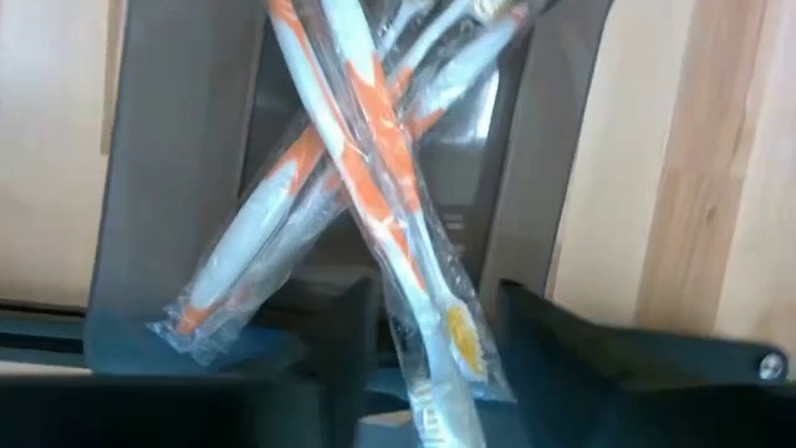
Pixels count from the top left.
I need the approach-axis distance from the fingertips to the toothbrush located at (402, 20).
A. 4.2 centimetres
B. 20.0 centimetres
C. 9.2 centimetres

C

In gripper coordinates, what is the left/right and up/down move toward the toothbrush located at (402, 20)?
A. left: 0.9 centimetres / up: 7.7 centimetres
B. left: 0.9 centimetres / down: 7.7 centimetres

A

